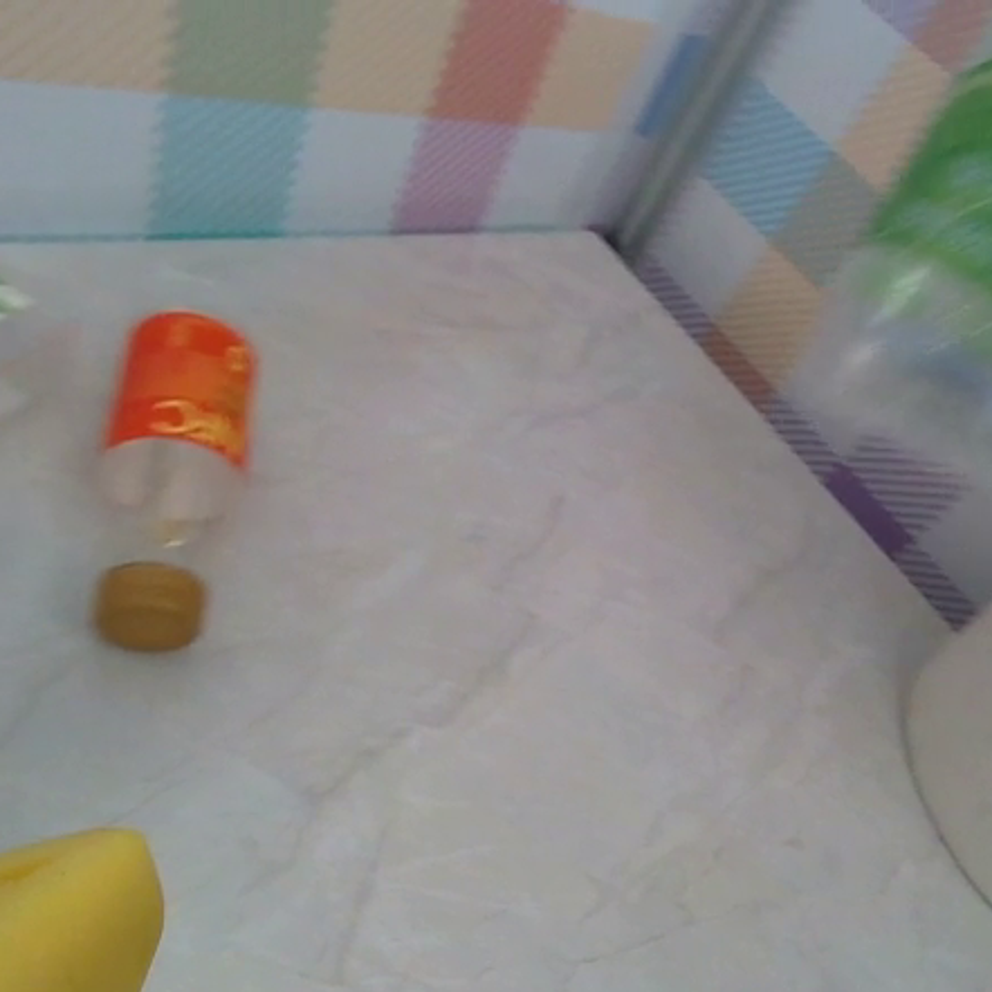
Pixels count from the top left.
Determine how far the end effector tips are from the orange-label bottle.
about 34.7 cm

